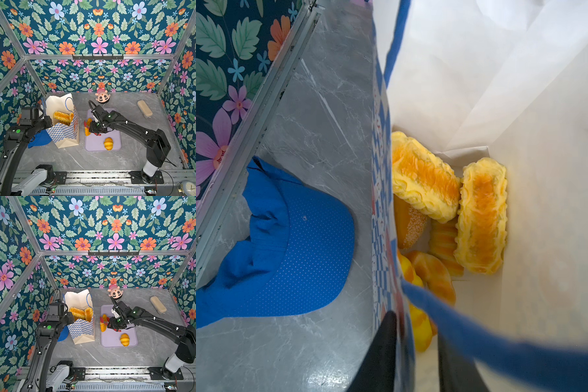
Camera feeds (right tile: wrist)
How far sideways must you move the gripper to be aligned with the blue cap at (295, 244) in centimeters?
16.2 cm to the left
What is the forward (approach-axis) distance from the jaw tips to the blue cap at (295, 244) in centimeters?
17.3 cm
